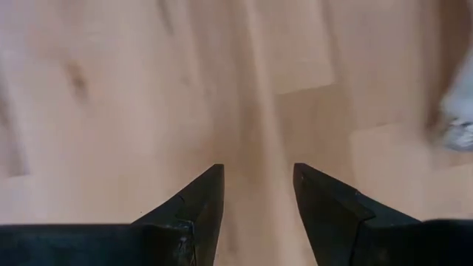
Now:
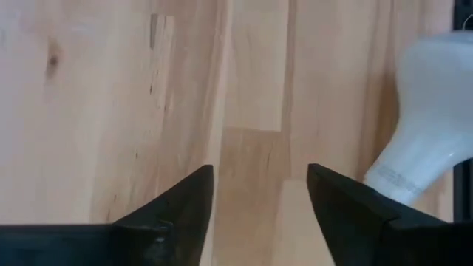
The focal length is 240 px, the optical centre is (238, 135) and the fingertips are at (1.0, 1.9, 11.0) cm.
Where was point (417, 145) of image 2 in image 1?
out of view
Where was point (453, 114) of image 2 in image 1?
out of view
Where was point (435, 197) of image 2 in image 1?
out of view
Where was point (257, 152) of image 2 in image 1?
[316, 108]
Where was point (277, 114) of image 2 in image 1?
[327, 65]
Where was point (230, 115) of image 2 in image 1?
[277, 80]
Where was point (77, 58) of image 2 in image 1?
[99, 71]
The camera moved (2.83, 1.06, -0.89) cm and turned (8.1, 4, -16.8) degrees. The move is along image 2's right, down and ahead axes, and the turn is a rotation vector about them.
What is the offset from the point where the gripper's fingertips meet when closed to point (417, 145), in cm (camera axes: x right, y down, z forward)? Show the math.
In image 1: out of view, so can't triangulate
Depth by eye: about 14.6 cm
Right of the camera: about 11.1 cm
Down from the camera: about 0.7 cm
Offset = (right, down, depth) - fingertips = (11.1, 0.7, 14.6) - (1.0, 1.9, 11.0) = (10.1, -1.2, 3.6) cm
Would closing now pinch that exact spot? no
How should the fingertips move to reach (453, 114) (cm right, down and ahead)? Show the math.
In image 1: out of view, so can't triangulate
Depth by eye: about 13.8 cm
Right of the camera = (x - centre x) * depth / focal length = (453 - 238) * 13.8 / 240 = 12.4 cm
Down from the camera = (y - centre y) * depth / focal length = (114 - 135) * 13.8 / 240 = -1.2 cm
Offset = (right, down, depth) - fingertips = (12.4, -1.2, 13.8) - (1.0, 1.9, 11.0) = (11.4, -3.1, 2.8) cm
Would closing now pinch that exact spot? no
